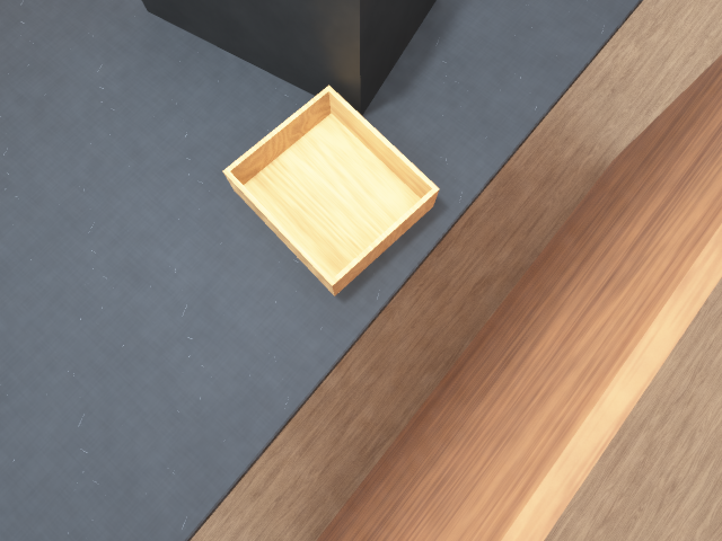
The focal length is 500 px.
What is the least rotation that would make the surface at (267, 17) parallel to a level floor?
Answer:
around 90 deg
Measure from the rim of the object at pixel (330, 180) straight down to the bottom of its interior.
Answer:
around 4.4 centimeters
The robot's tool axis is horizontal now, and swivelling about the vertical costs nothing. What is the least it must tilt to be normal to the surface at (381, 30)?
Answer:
around 0 deg
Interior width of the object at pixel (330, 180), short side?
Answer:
around 14.4 centimeters
